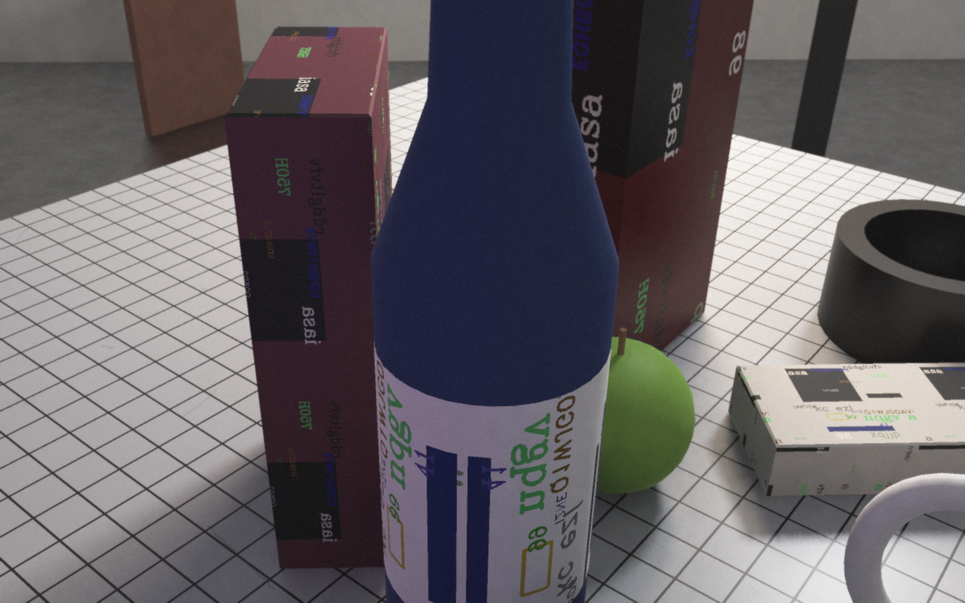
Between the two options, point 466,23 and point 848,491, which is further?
point 848,491

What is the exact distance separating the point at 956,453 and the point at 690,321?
0.14 m

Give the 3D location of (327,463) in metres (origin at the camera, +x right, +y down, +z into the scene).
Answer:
(-0.049, 0.052, 0.302)

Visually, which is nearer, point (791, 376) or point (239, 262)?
point (791, 376)

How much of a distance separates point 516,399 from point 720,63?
0.767 feet

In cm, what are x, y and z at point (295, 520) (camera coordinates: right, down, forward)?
(-6.2, 7.2, 31.4)

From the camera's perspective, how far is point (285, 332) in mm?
277

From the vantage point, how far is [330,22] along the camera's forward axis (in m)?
3.37

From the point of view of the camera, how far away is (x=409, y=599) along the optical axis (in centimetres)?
26.0

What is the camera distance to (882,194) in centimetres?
61.3

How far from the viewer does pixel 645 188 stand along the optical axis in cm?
37.4

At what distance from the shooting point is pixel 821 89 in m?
2.46

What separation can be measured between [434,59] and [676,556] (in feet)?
0.69

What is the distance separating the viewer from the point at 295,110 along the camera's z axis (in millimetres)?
247

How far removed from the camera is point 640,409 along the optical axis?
1.084ft

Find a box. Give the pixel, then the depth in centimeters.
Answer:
[315,280], 26.9 centimeters

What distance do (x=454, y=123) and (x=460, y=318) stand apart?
0.136 ft

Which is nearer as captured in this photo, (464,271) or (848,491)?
(464,271)
